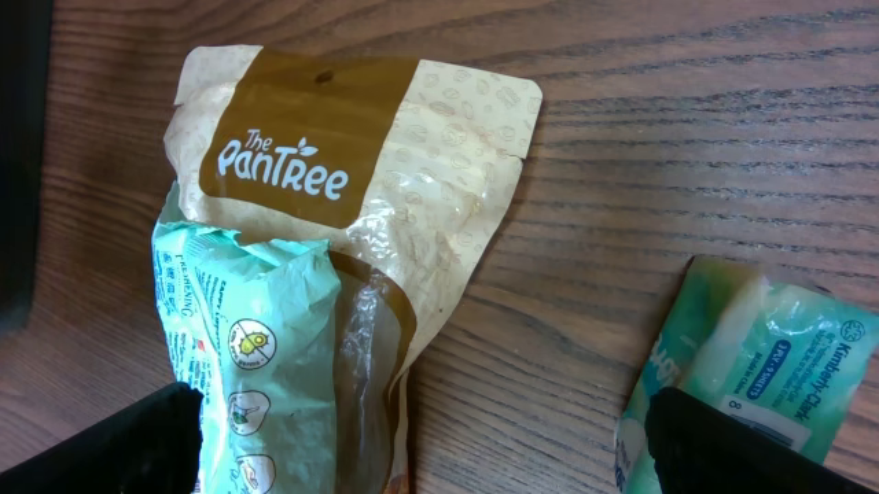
Please give the three-axis offset from the jaws to the teal packet. Answer: Head 43 millimetres to the left, 0 millimetres up and 16 millimetres forward.
I need to line up with the tan pouch. How far sideways? Answer: 21 millimetres to the left, roughly.
Would a 27 millimetres advance of the TCP along its approach vector fall short of the tan pouch? (yes/no) Answer: yes
Looking at this wrist-camera photo, should the end effector go up or down to be pointed right at the tan pouch? Answer: Up.
